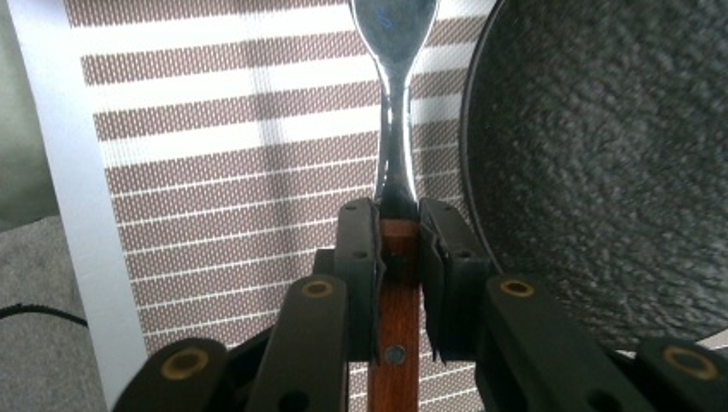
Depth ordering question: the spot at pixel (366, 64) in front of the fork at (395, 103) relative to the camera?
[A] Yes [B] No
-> [B]
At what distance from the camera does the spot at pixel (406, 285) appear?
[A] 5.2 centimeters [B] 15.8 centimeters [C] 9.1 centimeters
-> [C]
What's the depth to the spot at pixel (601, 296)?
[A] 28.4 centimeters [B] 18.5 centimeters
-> [B]
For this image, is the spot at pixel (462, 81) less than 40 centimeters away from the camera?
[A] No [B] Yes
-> [B]
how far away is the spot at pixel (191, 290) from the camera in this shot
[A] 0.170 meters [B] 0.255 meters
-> [A]
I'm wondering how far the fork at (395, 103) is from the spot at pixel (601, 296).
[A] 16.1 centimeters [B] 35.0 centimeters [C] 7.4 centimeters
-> [A]
